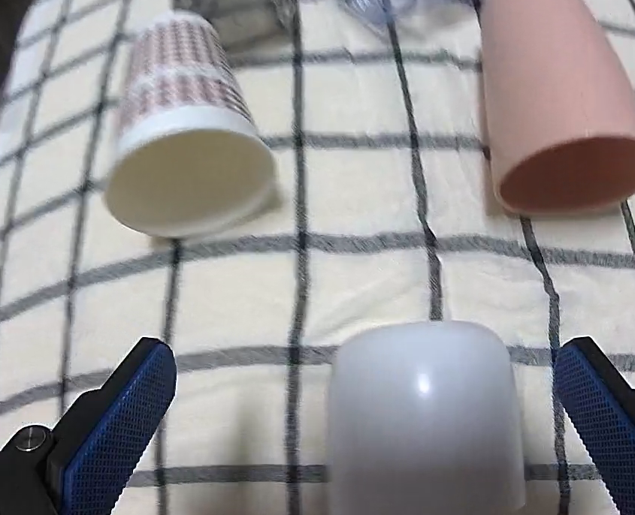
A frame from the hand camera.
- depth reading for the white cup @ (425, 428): 0.126 metres.
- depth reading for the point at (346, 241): 0.210 metres.
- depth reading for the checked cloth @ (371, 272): 0.204 metres.
